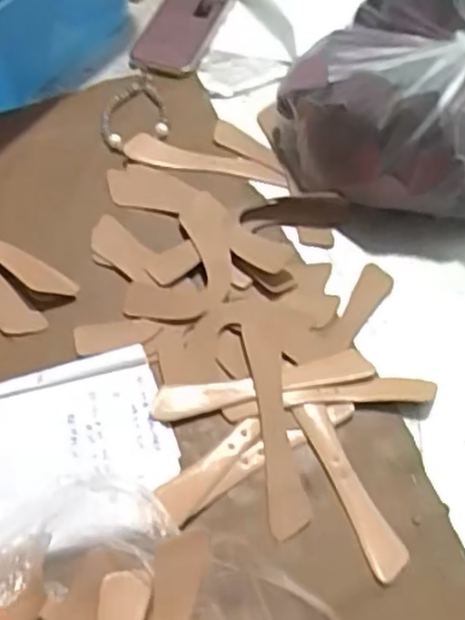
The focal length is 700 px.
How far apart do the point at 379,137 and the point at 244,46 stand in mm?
261

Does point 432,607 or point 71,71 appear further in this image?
point 71,71

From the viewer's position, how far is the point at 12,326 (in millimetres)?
645

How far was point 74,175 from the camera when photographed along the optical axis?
0.745 metres

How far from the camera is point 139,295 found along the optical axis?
2.168ft

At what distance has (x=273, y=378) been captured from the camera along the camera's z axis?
24.36 inches

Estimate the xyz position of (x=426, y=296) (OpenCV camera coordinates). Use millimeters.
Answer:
(186, -12, 680)

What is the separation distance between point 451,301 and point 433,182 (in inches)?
4.49

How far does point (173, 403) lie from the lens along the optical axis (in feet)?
1.980

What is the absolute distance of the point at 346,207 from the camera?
0.701 m

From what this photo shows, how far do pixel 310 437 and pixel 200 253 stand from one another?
208 mm

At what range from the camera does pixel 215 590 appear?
42.7cm

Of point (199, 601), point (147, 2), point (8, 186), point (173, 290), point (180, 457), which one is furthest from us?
point (147, 2)

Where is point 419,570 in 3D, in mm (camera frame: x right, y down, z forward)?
(149, 207, 538)

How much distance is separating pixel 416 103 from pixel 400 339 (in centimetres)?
20.3

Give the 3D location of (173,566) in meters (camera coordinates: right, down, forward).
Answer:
(-0.038, 0.166, 0.438)

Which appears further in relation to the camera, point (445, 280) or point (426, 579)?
point (445, 280)

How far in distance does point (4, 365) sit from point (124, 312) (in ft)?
0.383

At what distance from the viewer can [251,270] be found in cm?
67.4

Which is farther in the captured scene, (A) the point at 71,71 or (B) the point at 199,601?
(A) the point at 71,71

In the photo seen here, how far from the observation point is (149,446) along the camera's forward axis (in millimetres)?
584

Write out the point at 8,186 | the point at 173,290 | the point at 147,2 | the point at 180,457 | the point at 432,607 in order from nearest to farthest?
1. the point at 432,607
2. the point at 180,457
3. the point at 173,290
4. the point at 8,186
5. the point at 147,2

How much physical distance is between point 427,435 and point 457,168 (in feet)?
0.772
